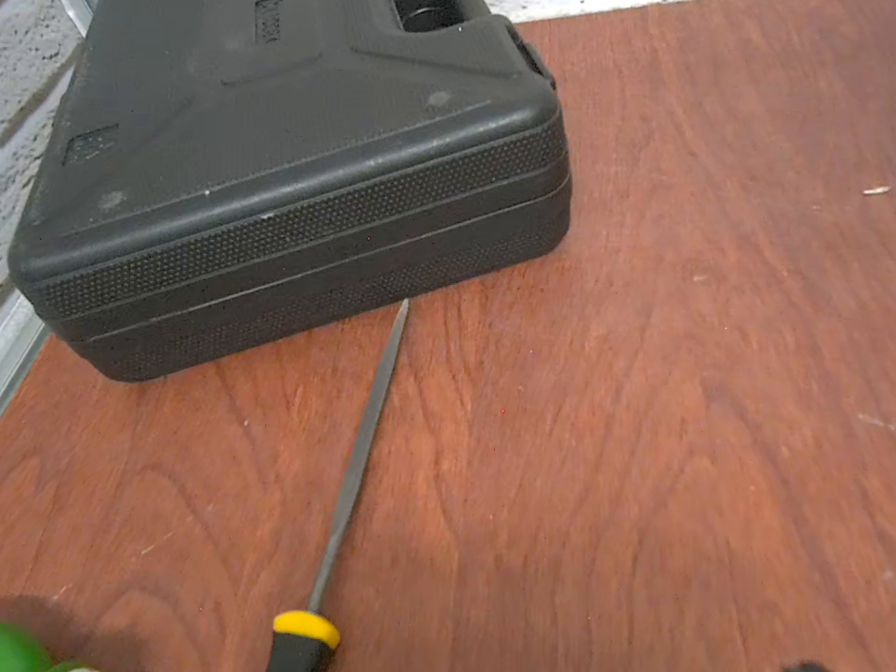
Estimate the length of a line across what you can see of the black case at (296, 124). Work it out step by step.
Real size ≈ 18.1 cm
Opposite edges: (23, 212), (531, 50)
Size in pixels = √((531 - 23)² + (212 - 50)²) = 533 px
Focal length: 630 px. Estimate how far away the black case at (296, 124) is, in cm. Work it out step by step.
Depth = focal length × real size / size in pixels = 630 × 18.1 / 533 = 21.4 cm
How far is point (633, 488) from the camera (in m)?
0.188
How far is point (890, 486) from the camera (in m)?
0.176
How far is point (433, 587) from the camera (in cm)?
18.0
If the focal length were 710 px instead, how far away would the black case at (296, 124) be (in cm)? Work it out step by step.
Depth = focal length × real size / size in pixels = 710 × 18.1 / 533 = 24.1 cm
